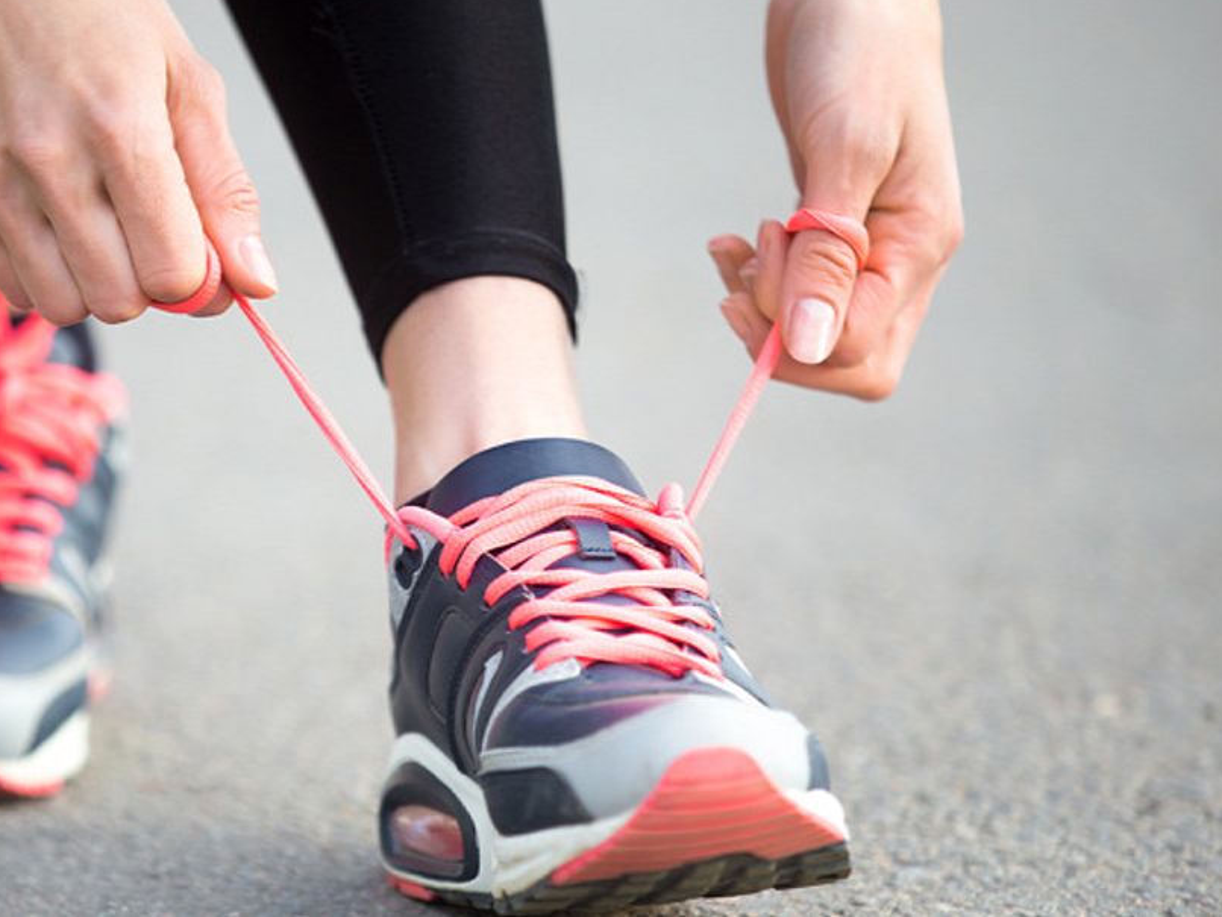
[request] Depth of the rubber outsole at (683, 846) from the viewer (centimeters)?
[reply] 79.2 centimeters
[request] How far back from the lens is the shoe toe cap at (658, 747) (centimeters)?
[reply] 80.3 centimeters
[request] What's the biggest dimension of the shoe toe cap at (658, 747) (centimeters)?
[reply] 10.0 centimeters
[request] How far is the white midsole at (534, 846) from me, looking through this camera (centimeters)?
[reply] 82.6 centimeters
